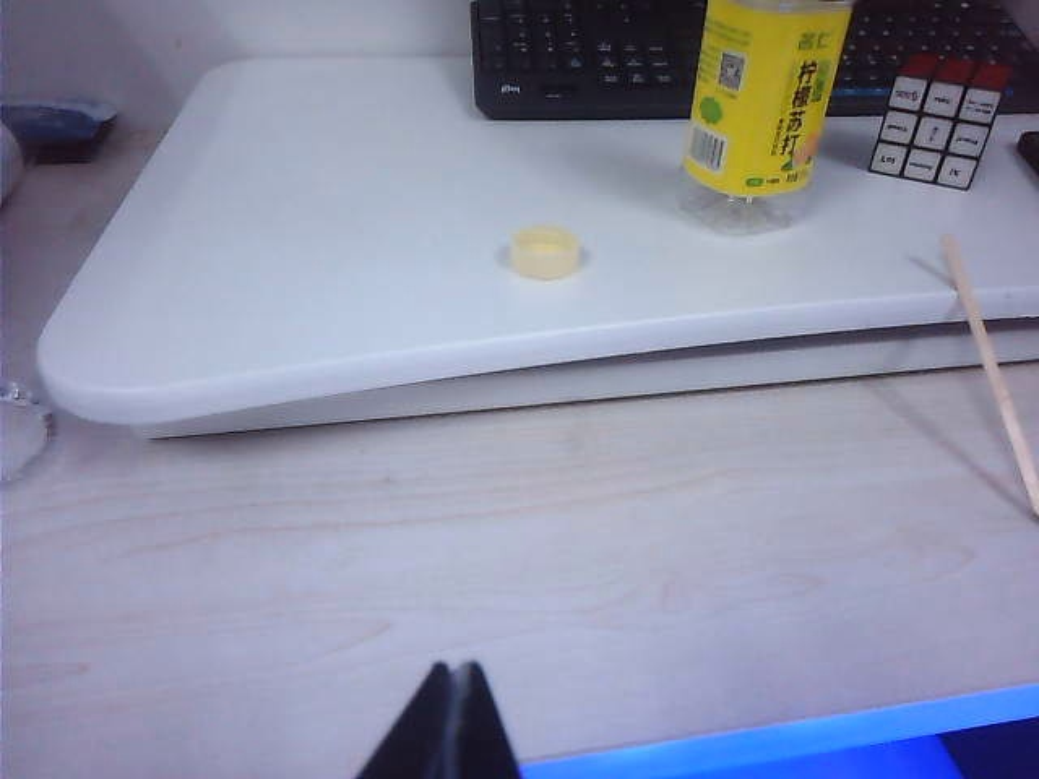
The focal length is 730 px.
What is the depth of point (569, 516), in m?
0.30
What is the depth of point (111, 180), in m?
0.52
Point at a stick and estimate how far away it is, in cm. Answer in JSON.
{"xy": [994, 375], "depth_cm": 32.4}
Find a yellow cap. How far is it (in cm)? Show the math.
Location: (547, 250)
Edges: (508, 253), (580, 253)
Size in pixels = 580 - 508 = 72 px
Real size ≈ 3.3 cm
Distance = focal length × real size / size in pixels = 730 × 3.3 / 72 = 33.5 cm
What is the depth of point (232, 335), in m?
0.29
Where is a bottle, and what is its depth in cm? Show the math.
Location: (760, 106)
Edges: (694, 100), (822, 123)
Size in pixels = √((822 - 694)² + (123 - 100)²) = 130 px
Real size ≈ 6.1 cm
Distance = focal length × real size / size in pixels = 730 × 6.1 / 130 = 34.3 cm
